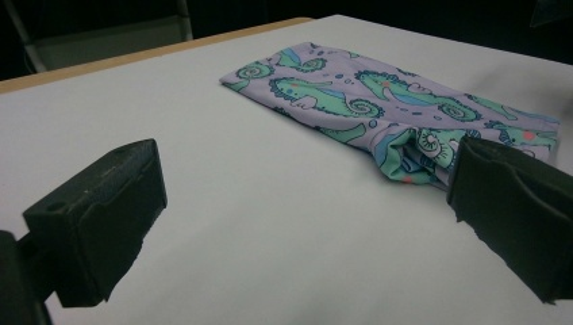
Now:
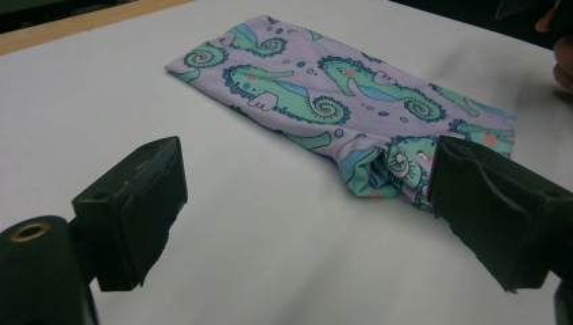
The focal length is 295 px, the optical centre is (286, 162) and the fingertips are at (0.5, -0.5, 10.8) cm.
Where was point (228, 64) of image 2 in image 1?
[274, 76]
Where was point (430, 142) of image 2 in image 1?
[463, 133]
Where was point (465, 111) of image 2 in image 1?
[502, 115]
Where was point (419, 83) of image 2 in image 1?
[454, 93]
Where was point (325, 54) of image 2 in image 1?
[361, 69]
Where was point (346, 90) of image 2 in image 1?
[381, 96]
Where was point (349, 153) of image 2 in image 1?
[382, 139]
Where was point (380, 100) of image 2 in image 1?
[414, 105]
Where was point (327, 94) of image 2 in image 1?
[363, 97]
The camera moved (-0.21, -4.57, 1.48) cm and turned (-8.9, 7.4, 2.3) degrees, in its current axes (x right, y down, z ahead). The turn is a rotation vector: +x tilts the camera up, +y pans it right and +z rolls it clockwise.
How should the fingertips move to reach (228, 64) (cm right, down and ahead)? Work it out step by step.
In image 1: (274, 76)
Lens distortion: small
With the camera's turn undone = (274, 76) rotated by (8.9, -7.4, -2.3) degrees = (229, 23)
Disparity in y = 23 - 64 = -41 px
Pixels from centre = 23 - 162 = -139 px
Depth = (focal length * move down - pixels from centre * move ahead) / disparity = (295 * (-4.57) - (-139) * 1.48) / (-41) = (-1348.15 - (-205.72)) / (-41) = -1142.43 / (-41) = 27.9 cm
Right of the camera = (x - centre x) * depth / focal length = (228 - 286) * 27.9 / 295 = -5.5 cm
Down from the camera = (y - centre y) * depth / focal length = (64 - 162) * 27.9 / 295 = -9.3 cm
Offset = (right, down, depth) - fingertips = (-5.5, -9.3, 27.9) - (0.5, -0.5, 10.8) = (-6.0, -8.8, 17.1) cm
Between the fingers? no
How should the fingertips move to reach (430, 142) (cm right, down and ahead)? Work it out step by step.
In image 1: (463, 133)
Lens distortion: small
With the camera's turn undone = (463, 133) rotated by (8.9, -7.4, -2.3) degrees = (417, 83)
Disparity in y = 83 - 142 = -59 px
Pixels from centre = 83 - 162 = -79 px
Depth = (focal length * move down - pixels from centre * move ahead) / disparity = (295 * (-4.57) - (-79) * 1.48) / (-59) = (-1348.15 - (-116.92)) / (-59) = -1231.23 / (-59) = 20.9 cm
Right of the camera = (x - centre x) * depth / focal length = (430 - 286) * 20.9 / 295 = 10.2 cm
Down from the camera = (y - centre y) * depth / focal length = (142 - 162) * 20.9 / 295 = -1.4 cm
Offset = (right, down, depth) - fingertips = (10.2, -1.4, 20.9) - (0.5, -0.5, 10.8) = (9.7, -0.9, 10.1) cm
Between the fingers? no
